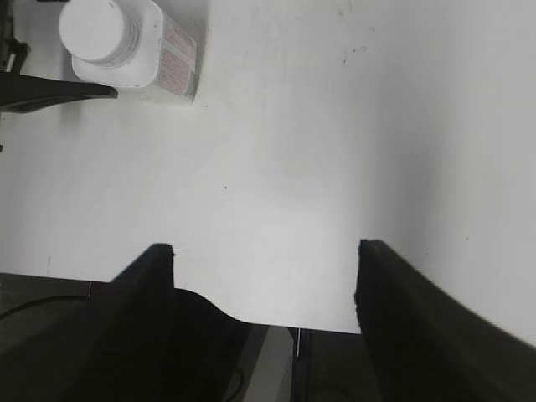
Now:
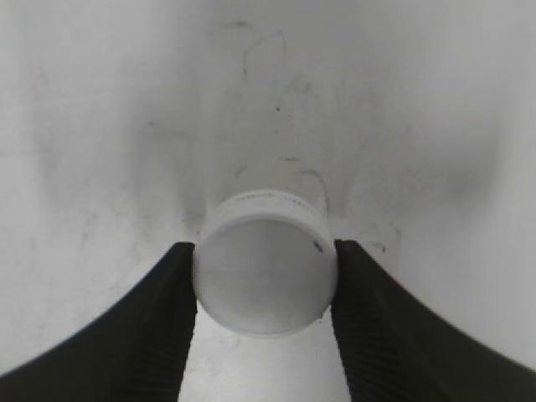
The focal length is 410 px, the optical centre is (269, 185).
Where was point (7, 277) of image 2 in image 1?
[223, 23]
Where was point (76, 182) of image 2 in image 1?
out of view
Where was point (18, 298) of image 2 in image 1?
[224, 33]
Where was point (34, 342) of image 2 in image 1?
[225, 55]
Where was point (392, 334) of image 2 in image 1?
on the gripper
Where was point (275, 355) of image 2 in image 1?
[322, 74]
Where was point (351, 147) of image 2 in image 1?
out of view
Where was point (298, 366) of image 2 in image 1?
[332, 81]
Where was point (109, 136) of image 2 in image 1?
out of view
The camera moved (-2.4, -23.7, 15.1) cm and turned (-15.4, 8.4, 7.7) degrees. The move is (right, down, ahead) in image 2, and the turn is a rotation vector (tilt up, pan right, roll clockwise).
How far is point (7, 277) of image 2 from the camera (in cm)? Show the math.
In image 1: (223, 23)
Lens distortion: small
Without the rotation = (223, 23) rotated by (15.4, -8.4, -7.7) degrees = (113, -118)
Shift in y = -118 - 277 = -395 px
Pixels from centre = -118 - 185 = -303 px
Depth = (focal length * move down - pixels from centre * move ahead) / shift = (410 * (-23.7) - (-303) * 15.1) / (-395) = (-9717 - (-4575.3)) / (-395) = -5141.7 / (-395) = 13.0 cm
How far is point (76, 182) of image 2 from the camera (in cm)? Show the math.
In image 1: out of view, so can't triangulate
Depth by eye ~ 12.4 cm
